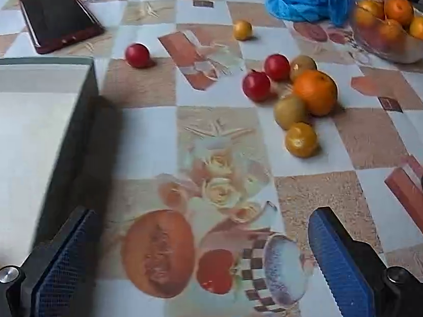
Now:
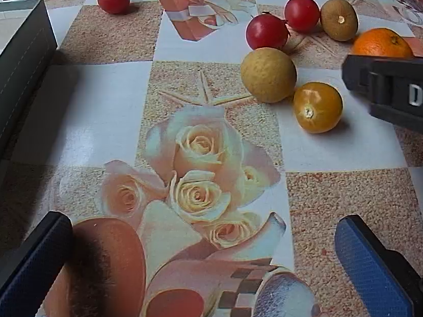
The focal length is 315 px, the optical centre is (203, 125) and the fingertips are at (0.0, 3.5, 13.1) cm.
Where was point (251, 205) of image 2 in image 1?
[254, 197]
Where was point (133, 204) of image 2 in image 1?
[180, 200]
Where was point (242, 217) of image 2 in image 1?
[249, 204]
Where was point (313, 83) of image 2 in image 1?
[291, 119]
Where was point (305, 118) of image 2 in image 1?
[294, 146]
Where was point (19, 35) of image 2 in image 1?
[84, 89]
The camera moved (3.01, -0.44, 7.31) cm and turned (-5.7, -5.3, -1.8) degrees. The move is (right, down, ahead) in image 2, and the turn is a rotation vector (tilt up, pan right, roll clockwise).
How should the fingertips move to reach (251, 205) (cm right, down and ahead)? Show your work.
In image 1: (254, 197)
Lens distortion: small
Without the rotation = (254, 197) rotated by (5.7, 5.3, 1.8) degrees = (281, 168)
Disparity in y = 168 - 205 = -37 px
Pixels from centre = 168 - 125 = 43 px
Depth = (focal length · move down - pixels from centre · move ahead) / disparity = (315 · (-0.44) - 43 · 7.31) / (-37) = (-138.6 - 314.33) / (-37) = -452.93 / (-37) = 12.2 cm
Right of the camera = (x - centre x) · depth / focal length = (251 - 203) · 12.2 / 315 = 1.9 cm
Down from the camera = (y - centre y) · depth / focal length = (205 - 125) · 12.2 / 315 = 3.1 cm
Offset = (right, down, depth) - fingertips = (1.9, 3.1, 12.2) - (0.0, 3.5, 13.1) = (1.9, -0.4, -0.9) cm
Would the fingertips close on that exact spot? yes
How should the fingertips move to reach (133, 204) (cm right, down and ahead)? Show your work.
In image 1: (180, 200)
Lens distortion: small
Without the rotation = (180, 200) rotated by (5.7, 5.3, 1.8) degrees = (208, 167)
Disparity in x = 208 - 133 = 75 px
Pixels from centre = 208 - 203 = 5 px
Depth = (focal length · move right - pixels from centre · move ahead) / disparity = (315 · 3.01 - 5 · 7.31) / 75 = (948.15 - 36.55) / 75 = 911.6 / 75 = 12.2 cm
Right of the camera ≈ -2.8 cm
Down from the camera ≈ 3.2 cm
Offset = (right, down, depth) - fingertips = (-2.8, 3.2, 12.2) - (0.0, 3.5, 13.1) = (-2.8, -0.3, -0.9) cm
Would the fingertips close on that exact spot? maybe
